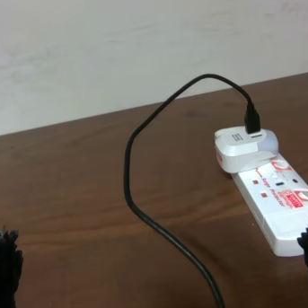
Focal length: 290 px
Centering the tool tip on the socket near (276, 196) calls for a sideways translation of 0.13 m to the right.
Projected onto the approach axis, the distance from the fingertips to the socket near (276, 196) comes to 0.18 m.
